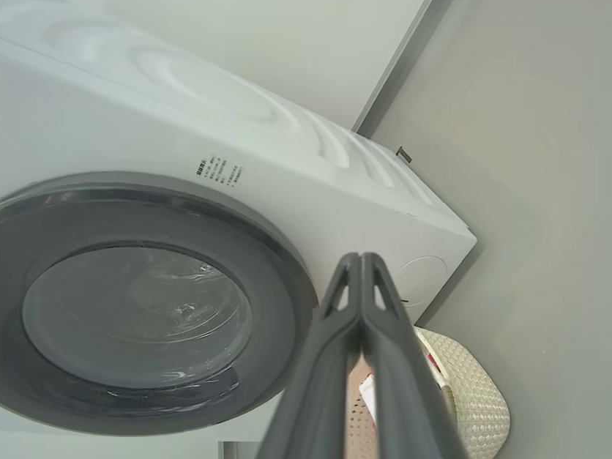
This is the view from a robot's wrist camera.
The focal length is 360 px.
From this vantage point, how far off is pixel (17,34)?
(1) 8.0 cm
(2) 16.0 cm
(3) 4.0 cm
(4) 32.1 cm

(4)

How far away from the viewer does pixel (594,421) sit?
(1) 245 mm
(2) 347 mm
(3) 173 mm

(2)

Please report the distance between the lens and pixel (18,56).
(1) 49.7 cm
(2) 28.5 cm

(2)

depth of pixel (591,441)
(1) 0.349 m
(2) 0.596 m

(1)

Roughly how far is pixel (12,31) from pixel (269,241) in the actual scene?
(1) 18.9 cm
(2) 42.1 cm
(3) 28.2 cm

(3)

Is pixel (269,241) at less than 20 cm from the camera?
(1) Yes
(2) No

(2)

